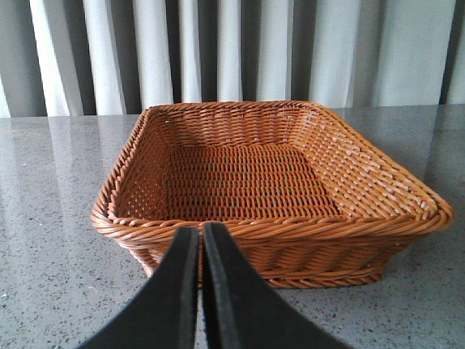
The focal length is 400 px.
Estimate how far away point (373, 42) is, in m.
0.784
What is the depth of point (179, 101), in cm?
79.3
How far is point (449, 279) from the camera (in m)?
0.303
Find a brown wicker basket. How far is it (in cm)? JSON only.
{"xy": [317, 206], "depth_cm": 38.7}
